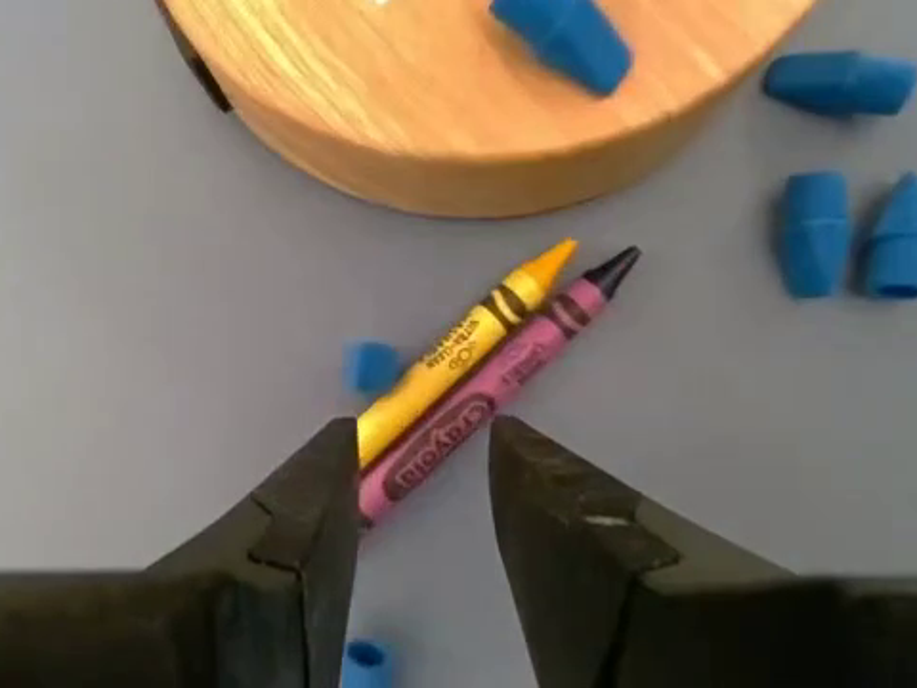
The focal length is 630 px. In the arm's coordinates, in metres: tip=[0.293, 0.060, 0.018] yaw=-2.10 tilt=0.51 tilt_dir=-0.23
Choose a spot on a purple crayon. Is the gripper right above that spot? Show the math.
Purple crayon: at (497, 390)
Where the gripper would land: (438, 443)
Error right in the image ≈ 0.012 m
Error up in the image ≈ 0.011 m
Image right, in the arm's axes = (cos(yaw), sin(yaw)) = (cos(-2.10), sin(-2.10)) = (-0.505, -0.863)
Image up, in the arm's axes = (-sin(yaw), cos(yaw)) = (0.863, -0.505)
Move = error right * image right + error up * image up = 0.012 * (-0.505, -0.863) + 0.011 * (0.863, -0.505) = (0.003, -0.016) m
New position = tip + move = (0.293, 0.060) + (0.003, -0.016) = (0.296, 0.044) m
Length of the move = sqrt(0.003^2 + (-0.016)^2) = 0.016 m
Lined up (within 0.02 m)? 0.016 < 0.02, so yes
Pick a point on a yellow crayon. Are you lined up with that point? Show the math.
Yellow crayon: at (472, 344)
Where the gripper would land: (438, 443)
Error right in the image ≈ 0.008 m
Error up in the image ≈ 0.021 m
Image right, in the arm's axes = (cos(yaw), sin(yaw)) = (cos(-2.10), sin(-2.10)) = (-0.505, -0.863)
Image up, in the arm's axes = (-sin(yaw), cos(yaw)) = (0.863, -0.505)
Move = error right * image right + error up * image up = 0.008 * (-0.505, -0.863) + 0.021 * (0.863, -0.505) = (0.014, -0.018) m
New position = tip + move = (0.293, 0.060) + (0.014, -0.018) = (0.307, 0.042) m
Length of the move = sqrt(0.014^2 + (-0.018)^2) = 0.023 m
Lined up (within 0.02 m)? 0.023 >= 0.02, so no
